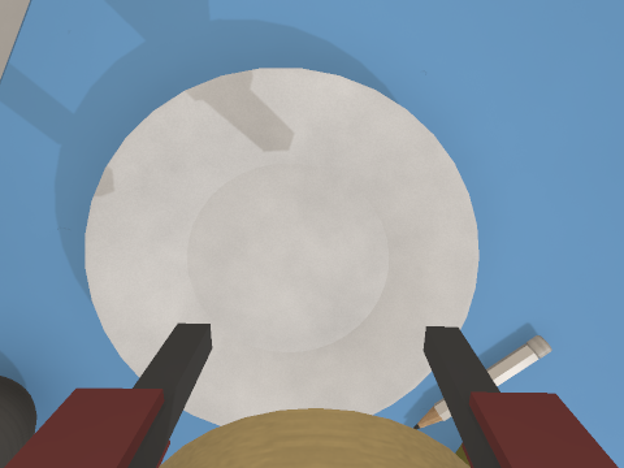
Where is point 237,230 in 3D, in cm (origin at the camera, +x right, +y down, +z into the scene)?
(-3.7, -0.2, 18.5)

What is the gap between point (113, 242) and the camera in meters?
0.171

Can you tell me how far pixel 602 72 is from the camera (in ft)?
0.567

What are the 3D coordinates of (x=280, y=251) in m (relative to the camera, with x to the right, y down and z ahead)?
(-0.016, 0.009, 0.189)

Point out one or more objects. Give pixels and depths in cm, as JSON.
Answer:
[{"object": "plate", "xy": [284, 242], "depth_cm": 18.8}, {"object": "pencil", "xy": [498, 373], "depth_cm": 20.9}]

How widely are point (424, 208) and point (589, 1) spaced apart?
0.120 metres

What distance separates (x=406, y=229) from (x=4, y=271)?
0.205m

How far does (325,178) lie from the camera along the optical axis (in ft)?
0.588

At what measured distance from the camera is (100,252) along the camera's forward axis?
0.557 ft

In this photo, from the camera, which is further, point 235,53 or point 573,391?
point 573,391

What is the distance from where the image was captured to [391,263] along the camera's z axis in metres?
0.192

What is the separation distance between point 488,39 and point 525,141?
0.052 meters

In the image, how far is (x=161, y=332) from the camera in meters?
0.189

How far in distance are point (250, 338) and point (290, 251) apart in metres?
0.055

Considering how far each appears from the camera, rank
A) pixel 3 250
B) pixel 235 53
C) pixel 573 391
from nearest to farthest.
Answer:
pixel 235 53 → pixel 3 250 → pixel 573 391

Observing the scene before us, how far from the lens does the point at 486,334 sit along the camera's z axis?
0.211 metres

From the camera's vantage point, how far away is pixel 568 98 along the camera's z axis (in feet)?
0.577

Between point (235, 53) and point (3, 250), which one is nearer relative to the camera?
point (235, 53)
